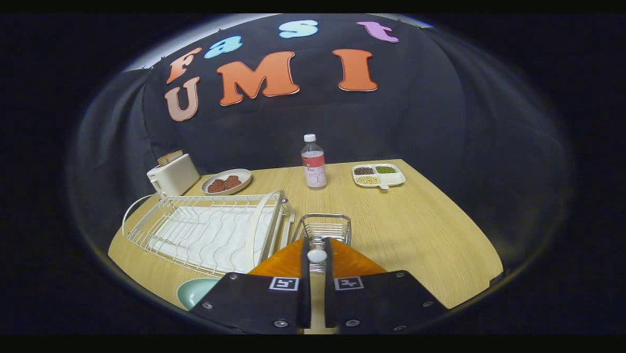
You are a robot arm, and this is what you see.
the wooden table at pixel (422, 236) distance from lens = 28 centimeters
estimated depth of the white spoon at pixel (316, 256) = 11 centimeters
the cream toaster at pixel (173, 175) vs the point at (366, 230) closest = the point at (366, 230)
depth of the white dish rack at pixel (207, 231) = 35 centimeters
